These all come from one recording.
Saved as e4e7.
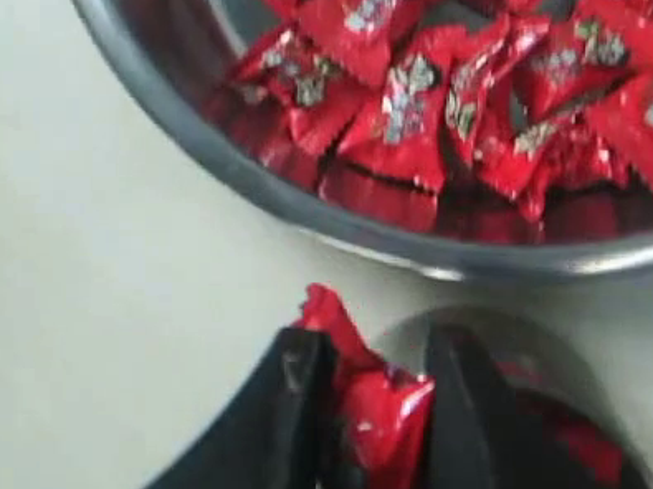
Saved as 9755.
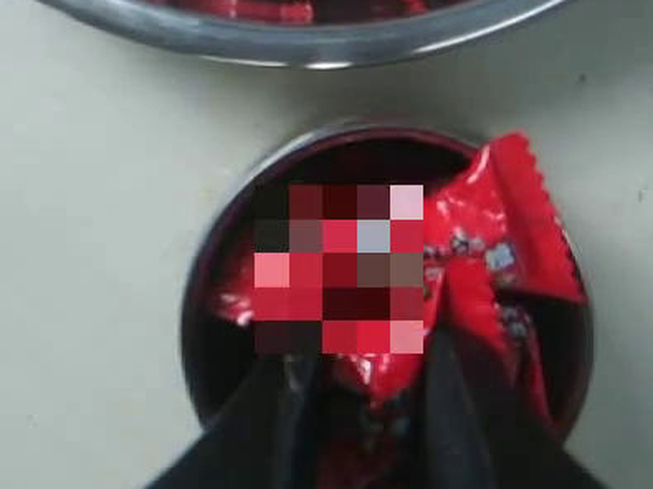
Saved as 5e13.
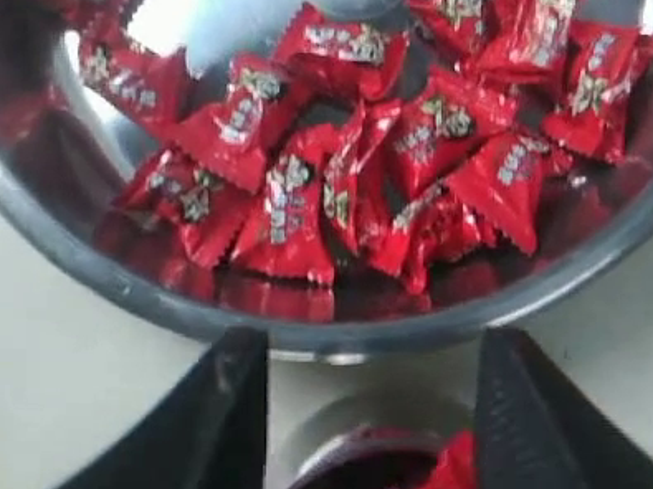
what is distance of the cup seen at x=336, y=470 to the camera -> About 16.2 centimeters.
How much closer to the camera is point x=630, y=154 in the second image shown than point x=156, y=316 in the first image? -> 3.7 centimeters.
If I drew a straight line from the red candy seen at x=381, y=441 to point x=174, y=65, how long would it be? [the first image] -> About 12.9 centimeters.
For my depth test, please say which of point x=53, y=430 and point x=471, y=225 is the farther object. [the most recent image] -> Point x=53, y=430.
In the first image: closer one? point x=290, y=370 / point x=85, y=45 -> Point x=290, y=370.
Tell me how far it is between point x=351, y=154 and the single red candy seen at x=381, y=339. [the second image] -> About 3.3 centimeters.
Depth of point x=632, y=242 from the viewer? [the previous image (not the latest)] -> About 20.2 centimeters.
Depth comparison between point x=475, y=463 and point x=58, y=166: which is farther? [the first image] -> Point x=58, y=166.
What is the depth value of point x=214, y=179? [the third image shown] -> About 22.3 centimeters.
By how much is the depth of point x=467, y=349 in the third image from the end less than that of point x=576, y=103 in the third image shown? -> 10.9 centimeters.
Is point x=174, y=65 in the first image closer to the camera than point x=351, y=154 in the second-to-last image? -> Nope.
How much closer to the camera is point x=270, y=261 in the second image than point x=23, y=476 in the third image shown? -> 12.8 centimeters.
